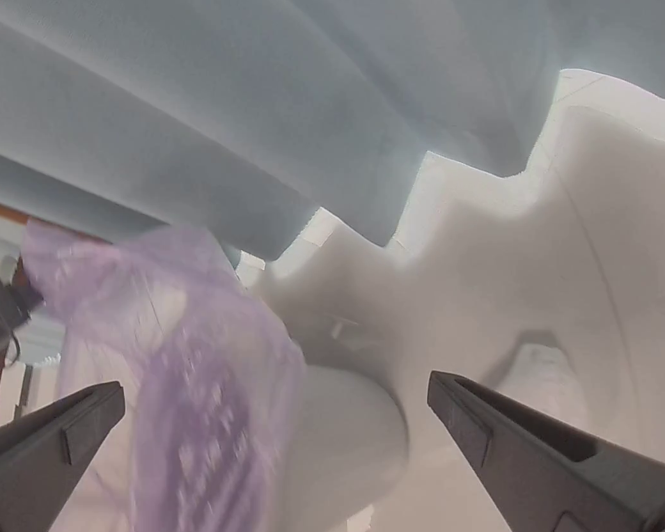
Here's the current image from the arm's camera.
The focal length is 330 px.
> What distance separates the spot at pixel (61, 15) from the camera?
Approximately 12.1 centimeters
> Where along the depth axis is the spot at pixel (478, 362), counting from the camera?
Approximately 34.4 centimeters
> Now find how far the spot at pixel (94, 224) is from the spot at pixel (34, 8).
Approximately 36.7 centimeters
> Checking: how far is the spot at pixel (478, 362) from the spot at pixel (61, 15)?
Approximately 46.3 centimeters
